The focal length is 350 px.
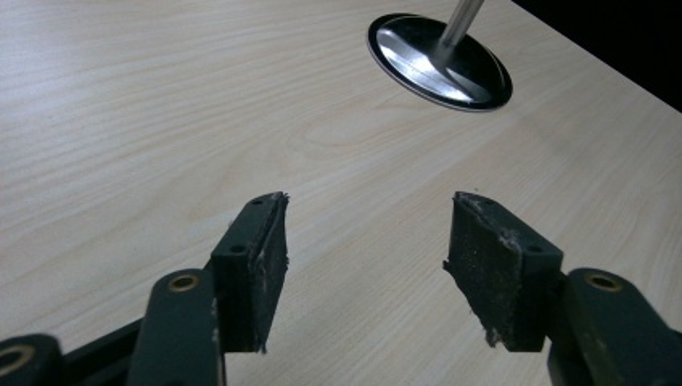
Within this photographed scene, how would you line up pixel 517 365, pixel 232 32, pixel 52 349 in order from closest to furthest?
pixel 52 349 < pixel 517 365 < pixel 232 32

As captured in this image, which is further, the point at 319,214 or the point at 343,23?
the point at 343,23

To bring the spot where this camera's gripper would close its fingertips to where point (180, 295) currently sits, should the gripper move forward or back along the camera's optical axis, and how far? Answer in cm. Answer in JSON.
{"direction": "back", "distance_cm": 5.0}

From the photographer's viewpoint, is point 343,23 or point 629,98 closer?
point 343,23

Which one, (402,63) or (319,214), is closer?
(319,214)

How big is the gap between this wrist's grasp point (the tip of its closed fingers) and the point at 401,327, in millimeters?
82

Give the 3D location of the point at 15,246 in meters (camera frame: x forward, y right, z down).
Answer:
(0.140, -0.132, 0.022)

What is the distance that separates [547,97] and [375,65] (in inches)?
7.63

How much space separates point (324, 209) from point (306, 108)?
3.33 inches

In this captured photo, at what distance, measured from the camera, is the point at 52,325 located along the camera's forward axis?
0.428ft

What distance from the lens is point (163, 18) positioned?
0.26 meters

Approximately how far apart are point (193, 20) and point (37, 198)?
0.589ft

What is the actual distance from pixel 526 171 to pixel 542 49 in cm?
25.5

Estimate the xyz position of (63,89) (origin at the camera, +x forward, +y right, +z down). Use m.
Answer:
(0.192, -0.154, -0.058)

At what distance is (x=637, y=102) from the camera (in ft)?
1.39

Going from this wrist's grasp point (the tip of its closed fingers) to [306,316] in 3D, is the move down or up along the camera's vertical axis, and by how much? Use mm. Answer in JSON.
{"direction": "down", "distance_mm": 49}

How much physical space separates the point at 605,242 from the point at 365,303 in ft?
0.64

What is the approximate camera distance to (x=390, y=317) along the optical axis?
17.0 cm

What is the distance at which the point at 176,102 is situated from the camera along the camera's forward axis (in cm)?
21.3

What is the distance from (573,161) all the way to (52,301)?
363 mm

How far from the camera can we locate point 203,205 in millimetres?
178

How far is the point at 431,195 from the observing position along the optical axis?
0.23m

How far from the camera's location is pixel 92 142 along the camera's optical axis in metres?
0.18

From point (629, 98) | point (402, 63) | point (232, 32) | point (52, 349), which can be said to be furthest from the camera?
point (629, 98)

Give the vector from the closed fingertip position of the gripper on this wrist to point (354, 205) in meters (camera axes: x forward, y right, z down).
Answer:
(0.092, -0.002, -0.001)

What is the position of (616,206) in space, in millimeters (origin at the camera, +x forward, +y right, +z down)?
(280, 223, 11)

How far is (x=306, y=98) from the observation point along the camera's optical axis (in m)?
0.25
